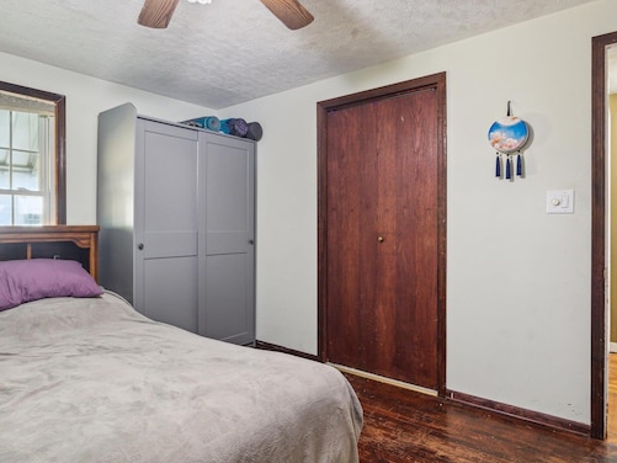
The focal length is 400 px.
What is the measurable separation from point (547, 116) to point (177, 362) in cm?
243

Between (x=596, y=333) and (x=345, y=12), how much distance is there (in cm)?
228

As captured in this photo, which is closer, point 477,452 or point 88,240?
point 477,452

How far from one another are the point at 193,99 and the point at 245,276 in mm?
1774

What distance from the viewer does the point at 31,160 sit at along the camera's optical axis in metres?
2.95

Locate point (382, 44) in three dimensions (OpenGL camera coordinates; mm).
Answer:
(497, 1261, -2758)

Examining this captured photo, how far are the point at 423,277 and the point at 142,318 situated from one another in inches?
75.4

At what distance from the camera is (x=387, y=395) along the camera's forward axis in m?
2.80

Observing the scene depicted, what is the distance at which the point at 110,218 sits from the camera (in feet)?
10.3

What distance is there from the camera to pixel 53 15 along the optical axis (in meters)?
2.33

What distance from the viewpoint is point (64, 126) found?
3.05m

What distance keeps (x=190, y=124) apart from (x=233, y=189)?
26.5 inches

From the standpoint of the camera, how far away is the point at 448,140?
2.77 metres

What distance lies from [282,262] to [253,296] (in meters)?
0.50

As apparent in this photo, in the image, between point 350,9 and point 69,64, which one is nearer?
point 350,9

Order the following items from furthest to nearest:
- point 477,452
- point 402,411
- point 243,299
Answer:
1. point 243,299
2. point 402,411
3. point 477,452

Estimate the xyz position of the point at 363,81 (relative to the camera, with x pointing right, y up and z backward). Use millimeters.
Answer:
(433, 1177, -3198)

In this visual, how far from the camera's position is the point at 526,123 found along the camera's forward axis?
2479 millimetres

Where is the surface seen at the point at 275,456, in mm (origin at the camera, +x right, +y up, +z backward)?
(-106, -713, -1247)

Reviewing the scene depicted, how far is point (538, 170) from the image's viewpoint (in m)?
2.44

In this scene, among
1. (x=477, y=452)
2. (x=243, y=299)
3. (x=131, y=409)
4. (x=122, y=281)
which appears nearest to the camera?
(x=131, y=409)

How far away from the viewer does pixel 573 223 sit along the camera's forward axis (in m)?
2.33
